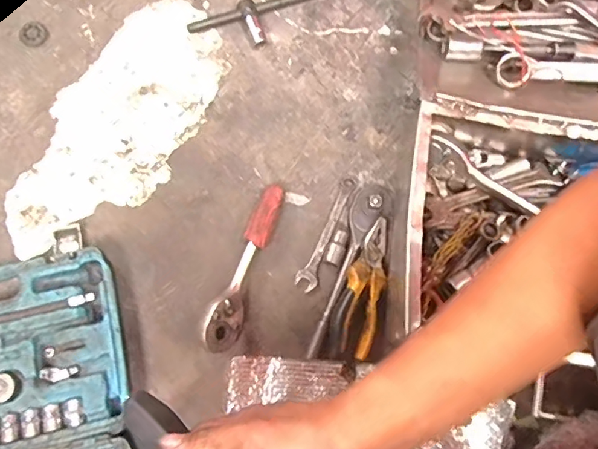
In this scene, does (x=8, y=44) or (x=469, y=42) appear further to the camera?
(x=8, y=44)

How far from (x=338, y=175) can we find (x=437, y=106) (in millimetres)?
144

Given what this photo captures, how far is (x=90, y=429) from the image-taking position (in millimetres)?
482

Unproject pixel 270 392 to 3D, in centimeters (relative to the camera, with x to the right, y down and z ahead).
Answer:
(-2.9, 16.9, 48.9)

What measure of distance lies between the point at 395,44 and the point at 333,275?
1.049ft

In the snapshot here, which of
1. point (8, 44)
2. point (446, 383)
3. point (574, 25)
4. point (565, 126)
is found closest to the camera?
point (446, 383)

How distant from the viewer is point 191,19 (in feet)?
2.11

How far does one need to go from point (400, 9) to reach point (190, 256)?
42.9 centimetres

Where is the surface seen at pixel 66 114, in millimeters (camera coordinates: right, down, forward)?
(-292, -138, 608)

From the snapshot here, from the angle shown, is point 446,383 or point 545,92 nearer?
point 446,383

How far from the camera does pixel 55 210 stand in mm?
575

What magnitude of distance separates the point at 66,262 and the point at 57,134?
0.17 meters

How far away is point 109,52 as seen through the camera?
63.1cm

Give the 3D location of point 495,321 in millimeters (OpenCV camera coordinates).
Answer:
(114, 56, 283)

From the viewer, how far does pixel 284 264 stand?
1.838 feet

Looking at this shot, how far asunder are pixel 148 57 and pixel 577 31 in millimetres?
525

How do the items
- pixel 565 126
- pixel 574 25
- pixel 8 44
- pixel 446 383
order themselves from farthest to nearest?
1. pixel 8 44
2. pixel 574 25
3. pixel 565 126
4. pixel 446 383

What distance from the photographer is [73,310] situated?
51.5 centimetres

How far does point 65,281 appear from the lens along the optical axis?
53.1 cm

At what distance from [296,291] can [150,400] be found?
0.23 m

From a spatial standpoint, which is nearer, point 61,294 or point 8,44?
point 61,294

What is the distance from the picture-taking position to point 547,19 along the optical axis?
559 mm

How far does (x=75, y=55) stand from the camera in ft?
2.06
